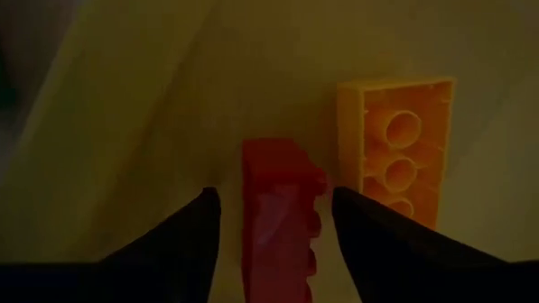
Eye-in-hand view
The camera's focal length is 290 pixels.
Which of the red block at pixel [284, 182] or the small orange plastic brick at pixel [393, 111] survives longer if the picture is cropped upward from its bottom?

the small orange plastic brick

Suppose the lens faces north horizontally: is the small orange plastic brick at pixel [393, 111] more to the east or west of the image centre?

east

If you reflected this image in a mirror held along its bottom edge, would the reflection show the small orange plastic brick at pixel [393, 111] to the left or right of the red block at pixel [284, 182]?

right

